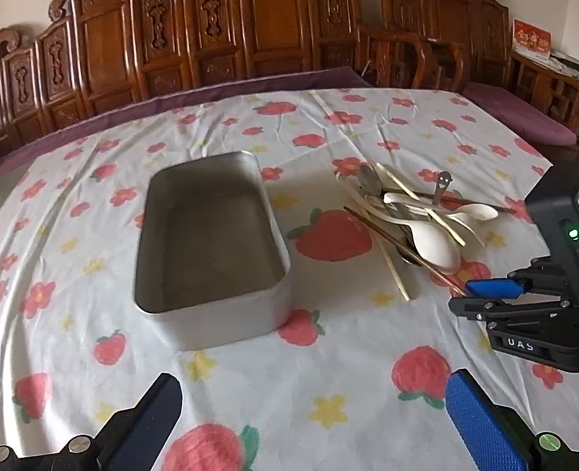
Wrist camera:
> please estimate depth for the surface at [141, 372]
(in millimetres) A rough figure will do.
232 mm
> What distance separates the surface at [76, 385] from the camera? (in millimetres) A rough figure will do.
221 mm
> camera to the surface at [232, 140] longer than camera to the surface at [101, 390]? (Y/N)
Y
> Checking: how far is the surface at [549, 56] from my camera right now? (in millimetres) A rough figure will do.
1164 mm
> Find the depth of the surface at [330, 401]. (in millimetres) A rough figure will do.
209 mm
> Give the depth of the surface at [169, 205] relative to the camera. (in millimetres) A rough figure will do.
378 mm
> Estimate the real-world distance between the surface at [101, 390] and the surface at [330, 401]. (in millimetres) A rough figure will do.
190 mm
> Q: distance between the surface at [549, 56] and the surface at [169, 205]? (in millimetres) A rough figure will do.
1994 mm
